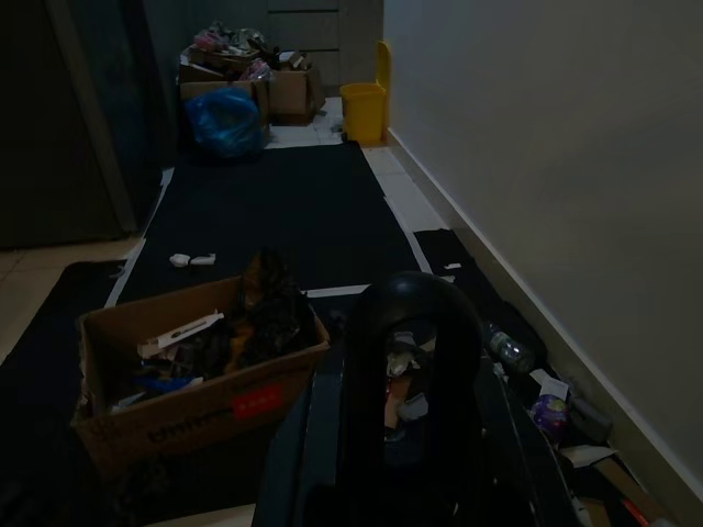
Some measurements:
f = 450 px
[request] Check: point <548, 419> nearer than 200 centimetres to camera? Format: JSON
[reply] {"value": true}
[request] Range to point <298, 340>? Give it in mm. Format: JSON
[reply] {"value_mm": 874}
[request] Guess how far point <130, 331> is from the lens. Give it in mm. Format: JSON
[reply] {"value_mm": 981}
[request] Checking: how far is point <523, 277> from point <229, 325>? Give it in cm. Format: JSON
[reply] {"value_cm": 73.9}
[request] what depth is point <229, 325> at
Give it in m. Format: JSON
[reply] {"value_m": 0.982}
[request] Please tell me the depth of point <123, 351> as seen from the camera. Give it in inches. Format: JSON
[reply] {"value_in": 39.0}
